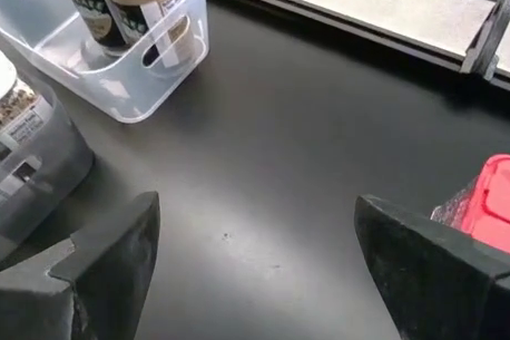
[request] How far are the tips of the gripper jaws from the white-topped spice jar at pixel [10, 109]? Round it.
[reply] 21 centimetres.
